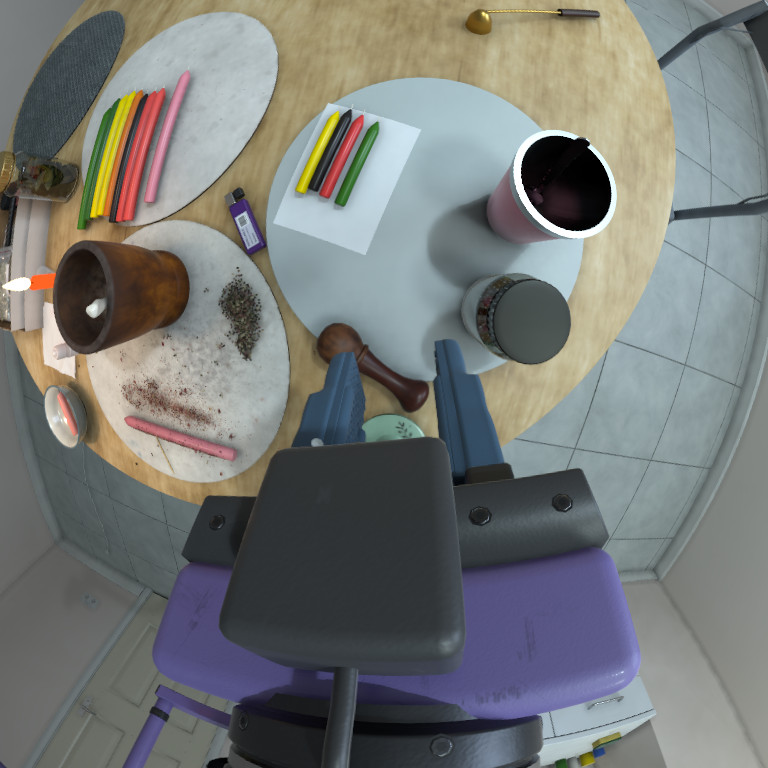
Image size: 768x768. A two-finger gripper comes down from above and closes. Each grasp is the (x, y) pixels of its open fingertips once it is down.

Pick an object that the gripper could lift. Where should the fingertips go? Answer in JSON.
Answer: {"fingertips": [[157, 136], [181, 133]]}

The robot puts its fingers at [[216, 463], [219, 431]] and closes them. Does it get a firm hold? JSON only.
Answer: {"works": false, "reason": "off_balance"}

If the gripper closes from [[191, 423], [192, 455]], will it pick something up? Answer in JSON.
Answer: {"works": true}

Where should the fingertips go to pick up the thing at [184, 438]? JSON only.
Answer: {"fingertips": [[180, 420], [184, 451]]}

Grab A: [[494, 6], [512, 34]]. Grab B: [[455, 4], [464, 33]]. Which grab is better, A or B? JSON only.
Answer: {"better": "A", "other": "slips"}

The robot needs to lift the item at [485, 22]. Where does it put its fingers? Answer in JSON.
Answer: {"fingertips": [[465, 13], [499, 29]]}

